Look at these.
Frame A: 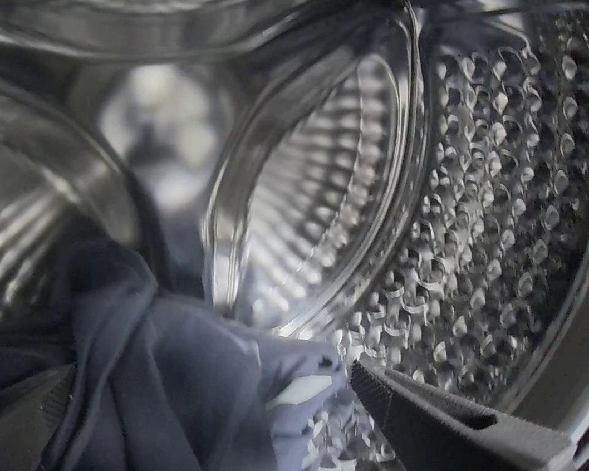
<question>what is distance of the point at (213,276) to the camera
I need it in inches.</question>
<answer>8</answer>
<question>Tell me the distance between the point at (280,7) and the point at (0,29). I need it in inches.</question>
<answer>7</answer>
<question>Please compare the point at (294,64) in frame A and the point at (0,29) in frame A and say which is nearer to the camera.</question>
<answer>point at (0,29) in frame A</answer>
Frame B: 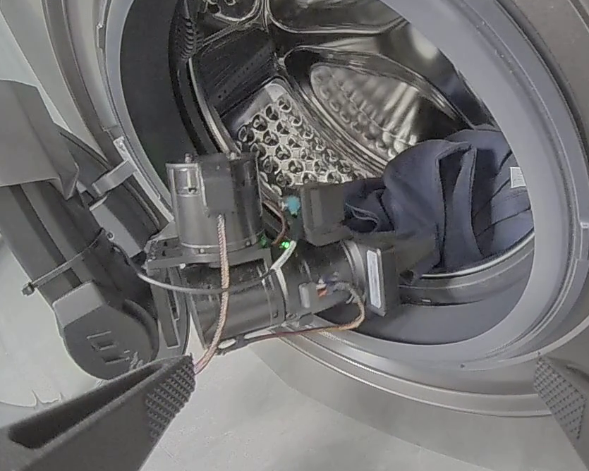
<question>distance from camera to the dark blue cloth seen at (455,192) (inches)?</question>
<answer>14</answer>
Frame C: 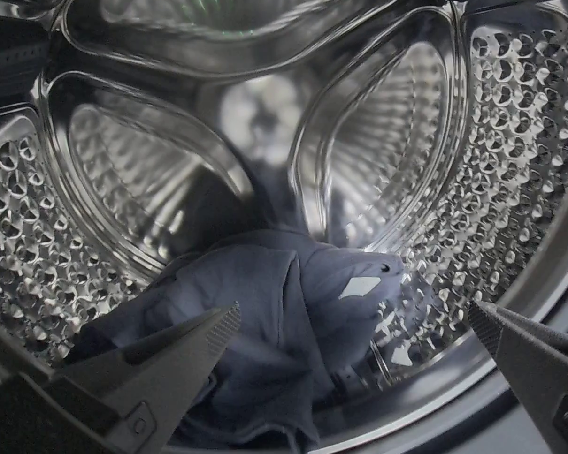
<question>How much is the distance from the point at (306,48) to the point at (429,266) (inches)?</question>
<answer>11</answer>
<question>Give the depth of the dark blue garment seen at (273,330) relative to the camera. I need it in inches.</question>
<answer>7</answer>
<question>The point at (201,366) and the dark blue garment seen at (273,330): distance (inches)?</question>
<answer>4</answer>
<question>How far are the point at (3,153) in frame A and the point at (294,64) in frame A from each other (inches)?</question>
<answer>8</answer>
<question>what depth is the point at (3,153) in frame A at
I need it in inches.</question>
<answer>4</answer>
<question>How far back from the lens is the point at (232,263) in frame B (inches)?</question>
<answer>9</answer>
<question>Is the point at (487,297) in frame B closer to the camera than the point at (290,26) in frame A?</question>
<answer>no</answer>
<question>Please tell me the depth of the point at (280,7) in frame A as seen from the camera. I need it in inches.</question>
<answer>7</answer>
